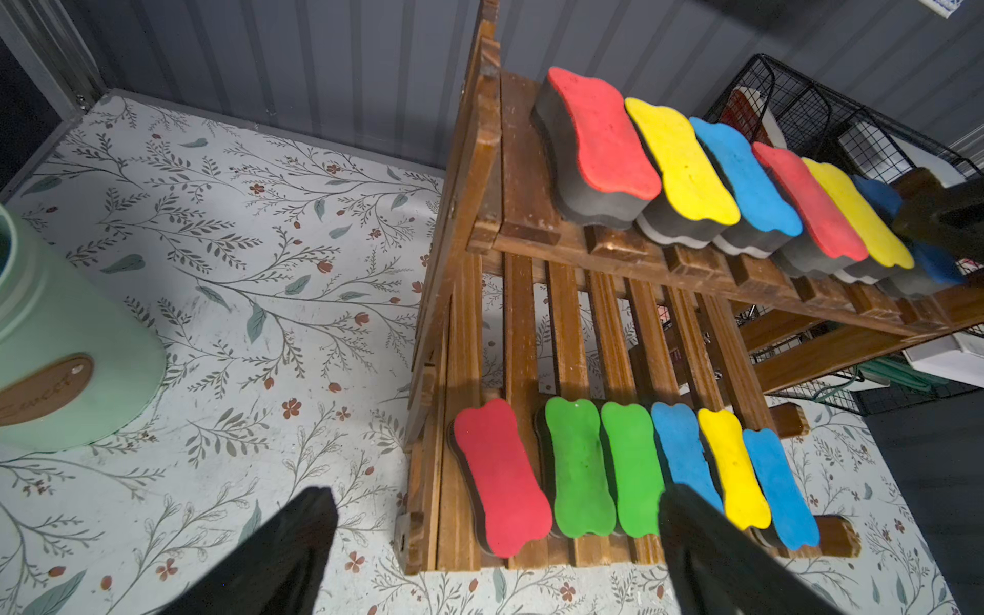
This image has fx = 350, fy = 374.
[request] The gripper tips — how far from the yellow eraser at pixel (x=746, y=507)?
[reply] 21.2 cm
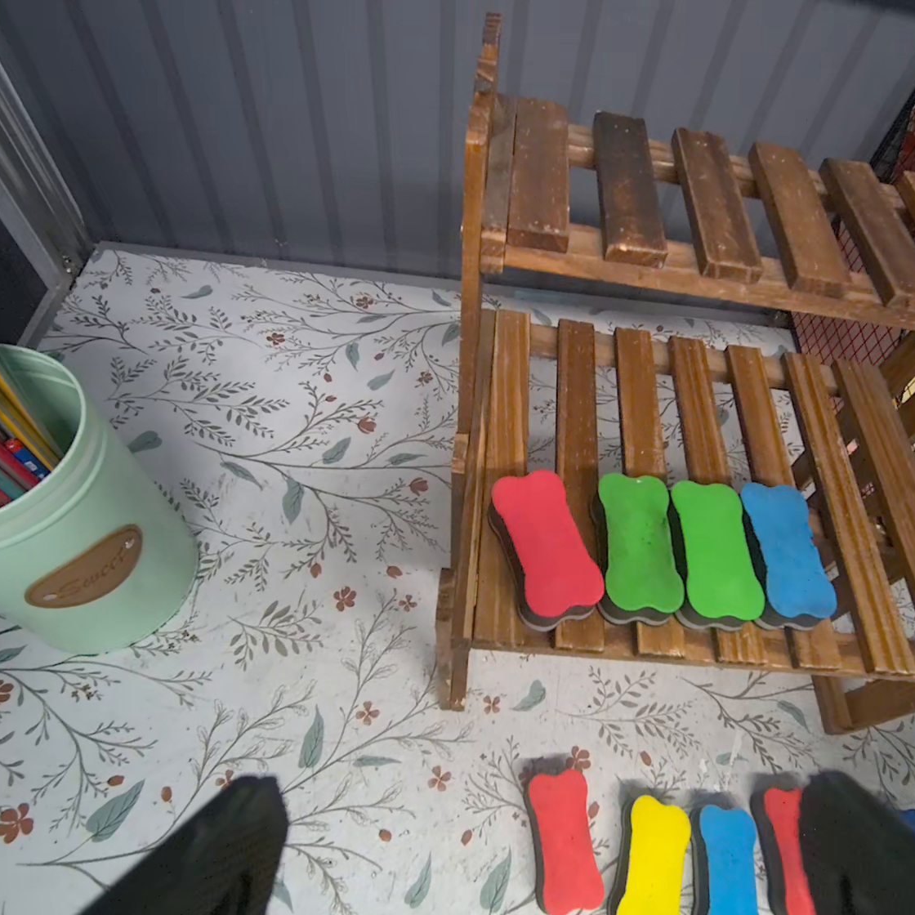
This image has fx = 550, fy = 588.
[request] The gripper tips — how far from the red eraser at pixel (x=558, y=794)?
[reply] 27.7 cm
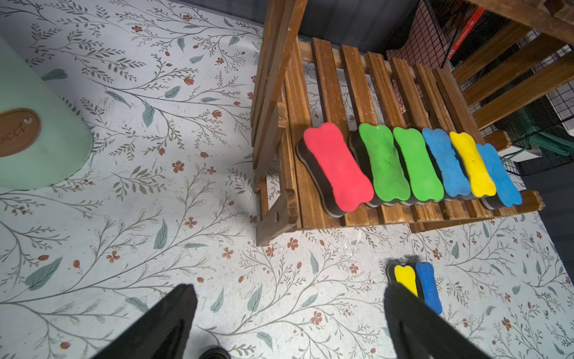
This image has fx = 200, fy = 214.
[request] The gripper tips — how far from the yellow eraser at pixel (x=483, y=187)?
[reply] 22.0 cm
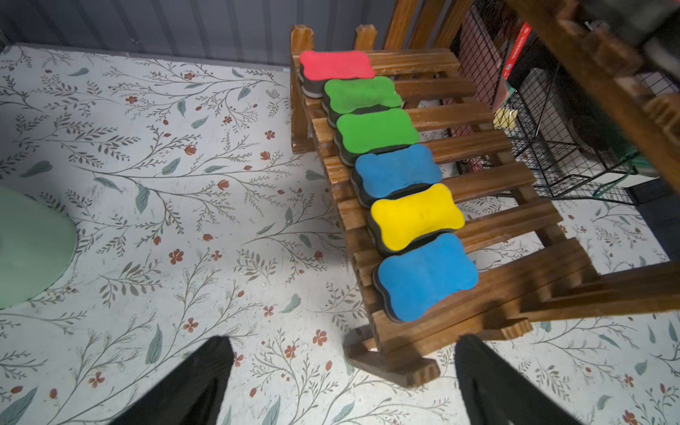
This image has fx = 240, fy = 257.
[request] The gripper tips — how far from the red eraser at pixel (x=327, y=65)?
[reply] 22.2 cm
